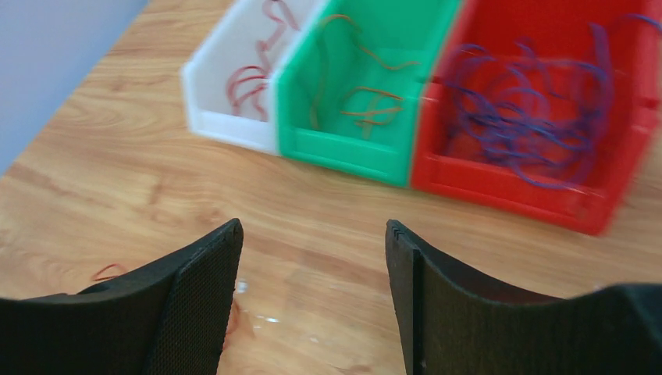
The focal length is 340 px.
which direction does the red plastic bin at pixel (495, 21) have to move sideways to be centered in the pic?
left
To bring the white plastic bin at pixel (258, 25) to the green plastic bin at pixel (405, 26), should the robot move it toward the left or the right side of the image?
right
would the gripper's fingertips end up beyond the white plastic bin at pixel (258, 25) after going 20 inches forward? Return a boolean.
true
